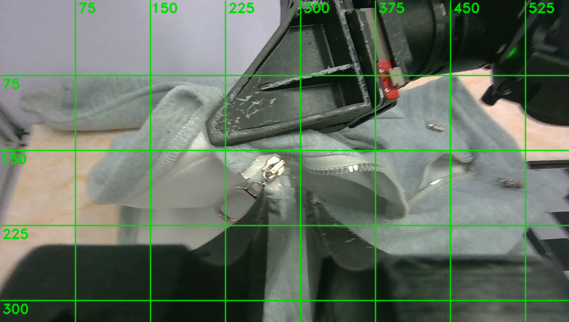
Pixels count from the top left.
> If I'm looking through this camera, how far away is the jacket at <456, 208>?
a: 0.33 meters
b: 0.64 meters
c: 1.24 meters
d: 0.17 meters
a
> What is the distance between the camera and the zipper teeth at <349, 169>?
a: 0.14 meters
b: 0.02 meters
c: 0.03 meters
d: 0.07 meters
a
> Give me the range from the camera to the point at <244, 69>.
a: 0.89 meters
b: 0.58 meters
b
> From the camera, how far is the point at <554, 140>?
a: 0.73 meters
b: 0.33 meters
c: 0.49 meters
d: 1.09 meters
c
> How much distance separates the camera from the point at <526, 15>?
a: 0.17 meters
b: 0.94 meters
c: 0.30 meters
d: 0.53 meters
a
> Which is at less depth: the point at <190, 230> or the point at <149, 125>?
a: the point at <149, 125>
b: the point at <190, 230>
a
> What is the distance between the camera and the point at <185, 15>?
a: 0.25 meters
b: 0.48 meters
b
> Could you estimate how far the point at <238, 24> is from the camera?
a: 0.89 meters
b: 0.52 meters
b
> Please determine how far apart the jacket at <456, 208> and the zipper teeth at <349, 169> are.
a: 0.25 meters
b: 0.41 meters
a
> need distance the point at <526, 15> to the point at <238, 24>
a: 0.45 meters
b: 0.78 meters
a
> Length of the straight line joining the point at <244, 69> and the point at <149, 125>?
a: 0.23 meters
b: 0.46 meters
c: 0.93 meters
b
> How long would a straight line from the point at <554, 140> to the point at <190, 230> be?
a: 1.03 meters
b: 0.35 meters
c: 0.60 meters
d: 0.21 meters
c
